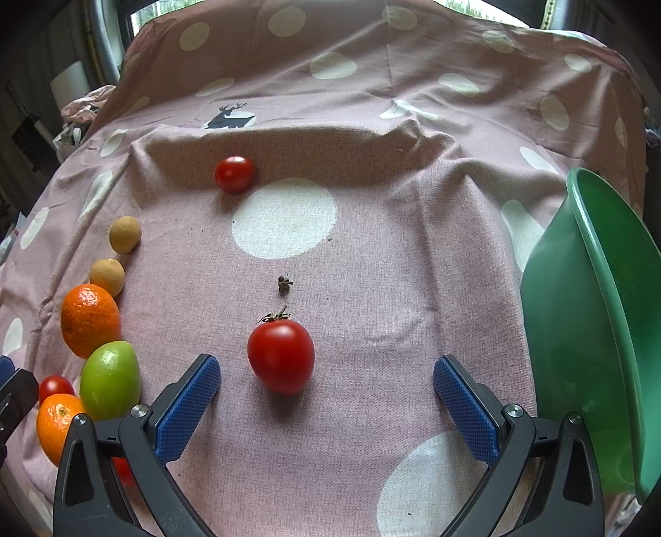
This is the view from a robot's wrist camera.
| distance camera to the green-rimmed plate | no green-rimmed plate in view |
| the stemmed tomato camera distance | 9 centimetres |
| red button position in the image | not in frame |
